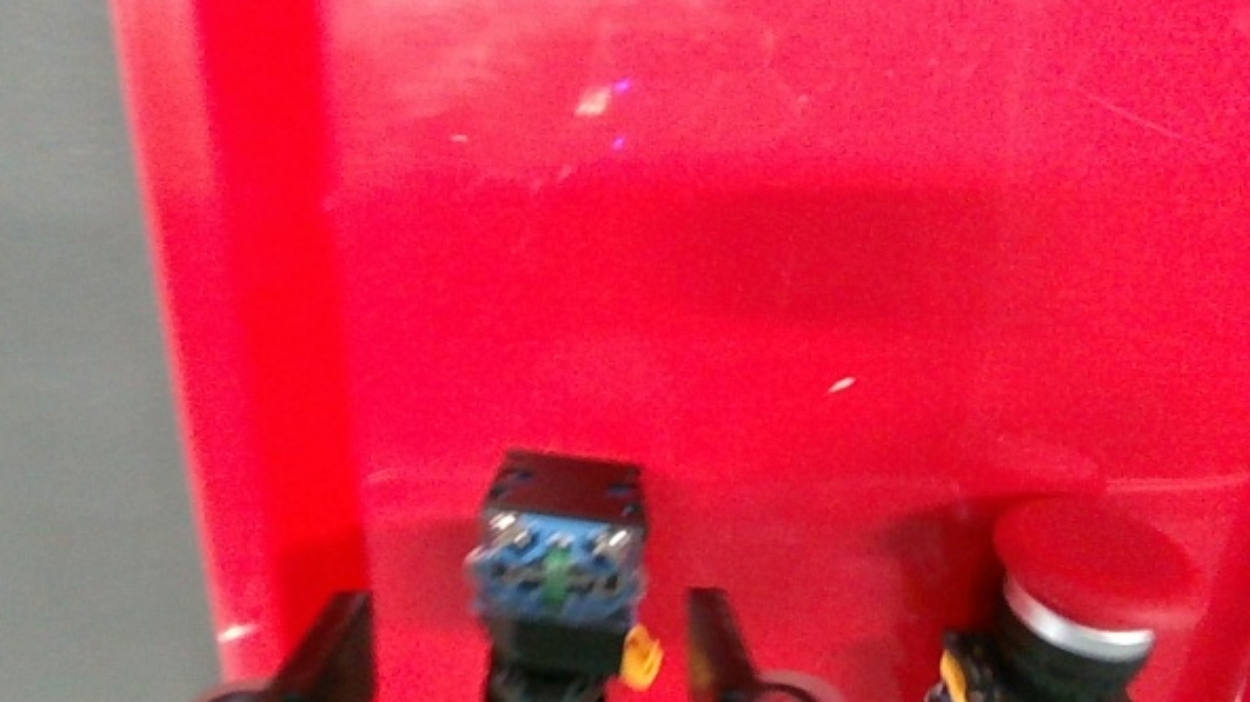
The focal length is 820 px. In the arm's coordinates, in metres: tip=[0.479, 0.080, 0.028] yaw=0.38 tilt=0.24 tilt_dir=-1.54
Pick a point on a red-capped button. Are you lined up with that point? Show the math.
Red-capped button: at (557, 582)
Going straight down, the gripper lands at: (535, 638)
Gap right in the picture ≈ 0.004 m
Gap up in the picture ≈ 0.013 m
Picture right, in the arm's axes = (cos(yaw), sin(yaw)) = (cos(0.38), sin(0.38)) = (0.929, 0.371)
Picture up, in the arm's axes = (-sin(yaw), cos(yaw)) = (-0.371, 0.929)
Move = gap right × picture right + gap up × picture up = 0.004 × (0.929, 0.371) + 0.013 × (-0.371, 0.929) = (-0.001, 0.014) m
New position = tip + move = (0.479, 0.080) + (-0.001, 0.014) = (0.478, 0.094) m
Length of the move = √((-0.001)² + 0.014²) = 0.014 m
Lined up (within 0.02 m)? 0.014 < 0.02, so yes
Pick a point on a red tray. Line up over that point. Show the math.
Red tray: at (745, 218)
Going straight down, the gripper lands at: (535, 638)
Gap right in the picture ≈ 0.043 m
Gap up in the picture ≈ 0.084 m
Picture right, in the arm's axes = (cos(yaw), sin(yaw)) = (cos(0.38), sin(0.38)) = (0.929, 0.371)
Picture up, in the arm's axes = (-sin(yaw), cos(yaw)) = (-0.371, 0.929)
Move = gap right × picture right + gap up × picture up = 0.043 × (0.929, 0.371) + 0.084 × (-0.371, 0.929) = (0.009, 0.094) m
New position = tip + move = (0.479, 0.080) + (0.009, 0.094) = (0.488, 0.174) m
Length of the move = √(0.009² + 0.094²) = 0.094 m
Lined up already (within 0.02 m)? 0.094 ≥ 0.02, so no
